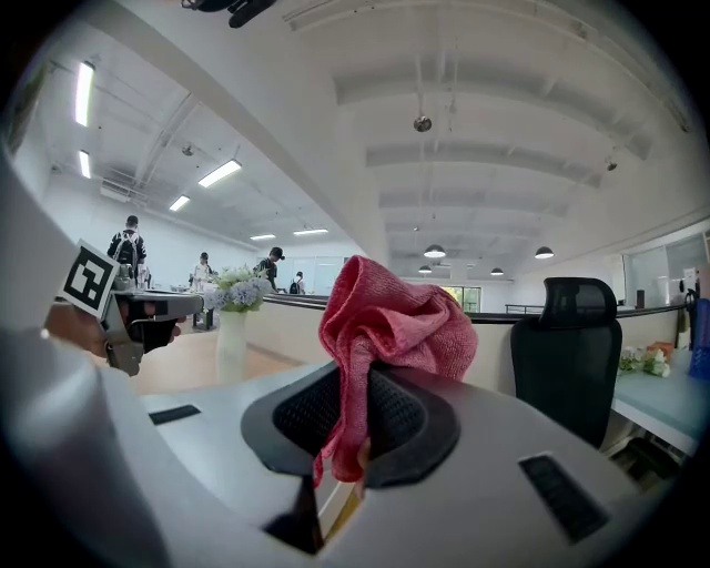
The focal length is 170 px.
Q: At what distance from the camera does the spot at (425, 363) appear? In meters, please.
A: 0.09
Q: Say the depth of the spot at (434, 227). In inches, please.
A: 189
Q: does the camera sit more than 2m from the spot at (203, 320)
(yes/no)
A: yes
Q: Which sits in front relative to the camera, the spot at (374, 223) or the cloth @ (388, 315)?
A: cloth @ (388, 315)
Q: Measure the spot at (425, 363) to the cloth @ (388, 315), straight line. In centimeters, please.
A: 4
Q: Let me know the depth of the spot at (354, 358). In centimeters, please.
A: 9
